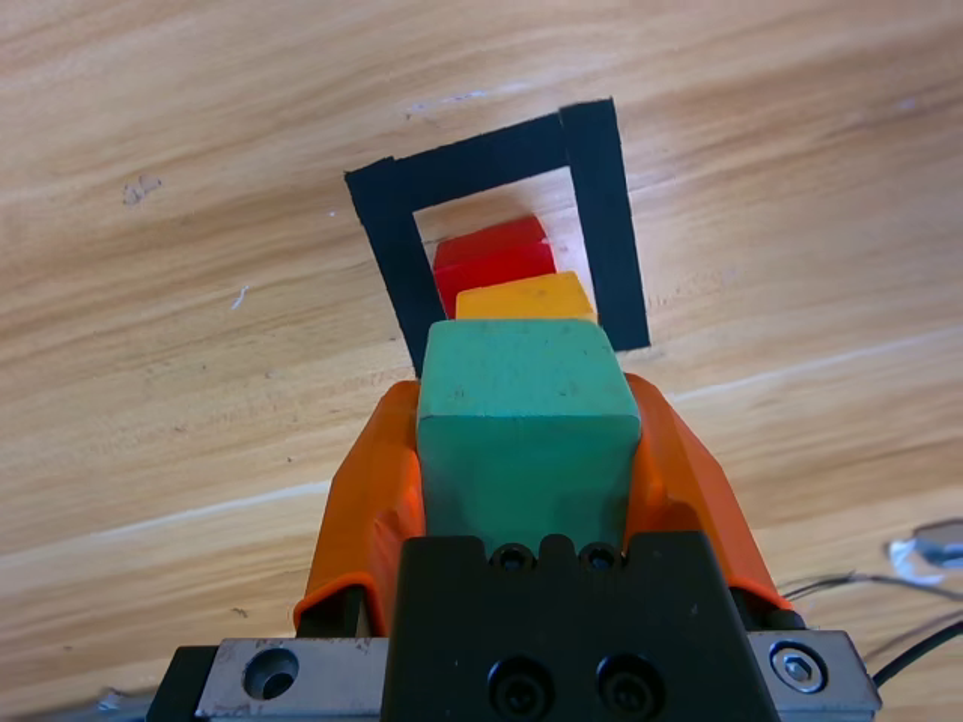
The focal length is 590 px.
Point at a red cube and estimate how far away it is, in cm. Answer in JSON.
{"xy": [489, 253], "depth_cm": 19.9}
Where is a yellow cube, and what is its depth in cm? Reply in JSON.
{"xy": [525, 298], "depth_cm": 18.0}
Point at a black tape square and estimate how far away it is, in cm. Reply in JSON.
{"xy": [602, 197], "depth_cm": 22.8}
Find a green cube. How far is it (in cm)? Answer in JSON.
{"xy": [525, 414], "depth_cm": 10.4}
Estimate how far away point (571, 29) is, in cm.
20.3
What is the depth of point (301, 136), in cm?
21.6
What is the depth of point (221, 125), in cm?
21.4
